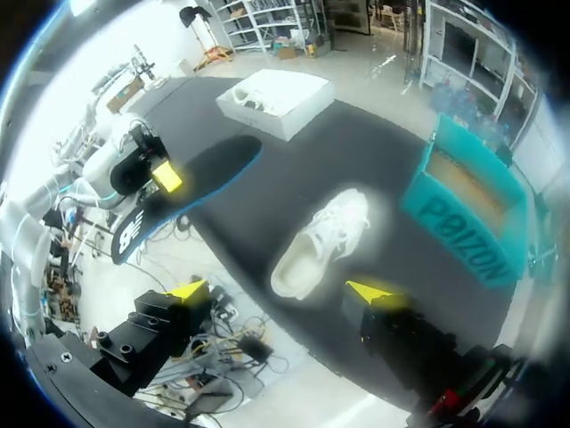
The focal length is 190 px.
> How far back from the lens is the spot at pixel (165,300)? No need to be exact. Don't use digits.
Seven centimetres
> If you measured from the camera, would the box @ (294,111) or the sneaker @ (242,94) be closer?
The box
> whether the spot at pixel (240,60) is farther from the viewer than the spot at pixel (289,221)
Yep
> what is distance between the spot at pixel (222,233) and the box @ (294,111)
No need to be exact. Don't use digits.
Forty-two centimetres
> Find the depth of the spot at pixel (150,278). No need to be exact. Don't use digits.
One hundred thirty-nine centimetres
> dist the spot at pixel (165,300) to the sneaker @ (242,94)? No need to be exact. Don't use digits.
Seventy-seven centimetres
